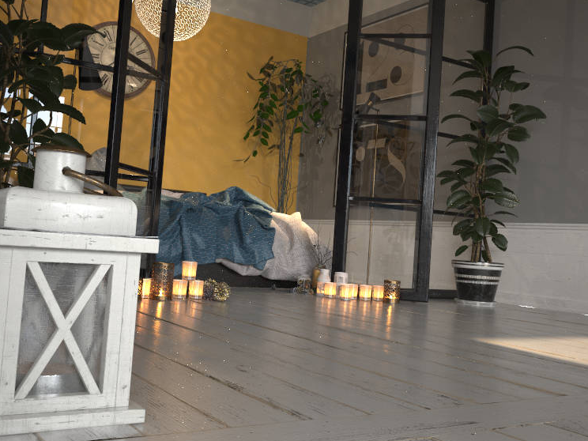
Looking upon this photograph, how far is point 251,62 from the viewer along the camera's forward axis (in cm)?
734

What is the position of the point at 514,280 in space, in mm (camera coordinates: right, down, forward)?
(1615, 443, 5132)

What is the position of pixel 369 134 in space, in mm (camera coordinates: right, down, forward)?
(505, -575, 4665)

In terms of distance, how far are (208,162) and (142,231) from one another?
3.34 meters

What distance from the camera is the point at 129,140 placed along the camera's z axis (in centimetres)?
356

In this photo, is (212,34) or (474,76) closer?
(474,76)

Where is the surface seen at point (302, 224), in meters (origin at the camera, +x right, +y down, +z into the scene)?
(0.06, 0.03, 5.18)

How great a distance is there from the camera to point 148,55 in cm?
372

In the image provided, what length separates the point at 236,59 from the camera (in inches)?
285

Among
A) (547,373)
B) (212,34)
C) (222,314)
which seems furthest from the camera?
(212,34)

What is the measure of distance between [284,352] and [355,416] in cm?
79

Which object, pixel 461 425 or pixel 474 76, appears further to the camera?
pixel 474 76

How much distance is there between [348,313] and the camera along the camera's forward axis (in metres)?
3.53

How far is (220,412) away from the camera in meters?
1.35

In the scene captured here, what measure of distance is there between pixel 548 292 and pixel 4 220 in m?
4.40

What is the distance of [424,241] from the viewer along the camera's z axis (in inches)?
179

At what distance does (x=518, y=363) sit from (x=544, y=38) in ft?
11.6

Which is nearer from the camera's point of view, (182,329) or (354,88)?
(182,329)

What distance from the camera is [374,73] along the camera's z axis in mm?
4678

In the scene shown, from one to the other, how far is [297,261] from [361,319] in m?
1.66

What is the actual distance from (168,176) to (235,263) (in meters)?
2.42

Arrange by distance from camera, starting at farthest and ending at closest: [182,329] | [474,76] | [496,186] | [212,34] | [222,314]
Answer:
1. [212,34]
2. [474,76]
3. [496,186]
4. [222,314]
5. [182,329]

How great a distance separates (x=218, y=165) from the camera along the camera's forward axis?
281 inches
